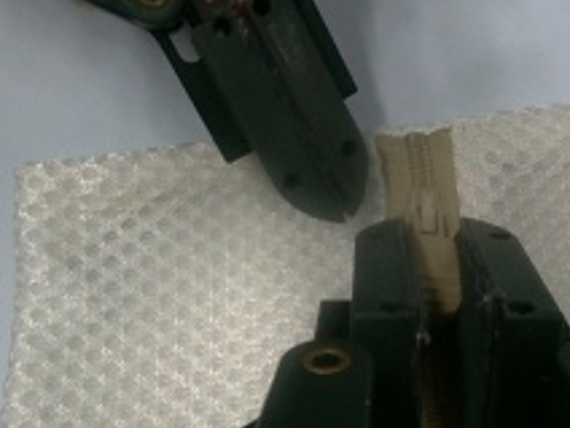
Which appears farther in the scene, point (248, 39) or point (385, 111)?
point (385, 111)

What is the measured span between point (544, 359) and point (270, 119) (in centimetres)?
5.8

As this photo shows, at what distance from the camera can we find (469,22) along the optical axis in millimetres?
145

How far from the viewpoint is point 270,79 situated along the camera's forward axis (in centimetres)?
9.8

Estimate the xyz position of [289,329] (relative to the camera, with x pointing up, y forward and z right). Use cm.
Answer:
(-2.0, 10.2, 0.1)

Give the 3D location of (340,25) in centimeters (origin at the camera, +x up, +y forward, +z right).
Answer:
(4.7, 14.9, 1.4)

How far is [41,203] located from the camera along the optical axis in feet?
0.427

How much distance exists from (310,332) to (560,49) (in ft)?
0.316

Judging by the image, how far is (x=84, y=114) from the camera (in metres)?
0.146

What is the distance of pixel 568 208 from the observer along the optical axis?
4.55 inches

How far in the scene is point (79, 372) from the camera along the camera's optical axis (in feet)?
0.353

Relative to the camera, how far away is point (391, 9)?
0.490 feet

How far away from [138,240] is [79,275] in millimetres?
13

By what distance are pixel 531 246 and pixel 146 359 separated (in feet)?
0.242

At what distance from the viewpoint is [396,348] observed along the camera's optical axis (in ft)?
0.228

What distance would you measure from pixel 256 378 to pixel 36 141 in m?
0.082

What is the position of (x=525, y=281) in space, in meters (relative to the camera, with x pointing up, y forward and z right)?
(-0.009, 0.073, 0.032)

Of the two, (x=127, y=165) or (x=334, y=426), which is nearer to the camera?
(x=334, y=426)

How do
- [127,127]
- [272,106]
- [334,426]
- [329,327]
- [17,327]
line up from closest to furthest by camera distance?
[334,426] → [329,327] → [272,106] → [17,327] → [127,127]

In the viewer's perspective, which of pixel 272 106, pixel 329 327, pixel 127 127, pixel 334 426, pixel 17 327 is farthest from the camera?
pixel 127 127

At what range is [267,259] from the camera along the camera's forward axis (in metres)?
0.118

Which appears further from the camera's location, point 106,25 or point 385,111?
point 106,25
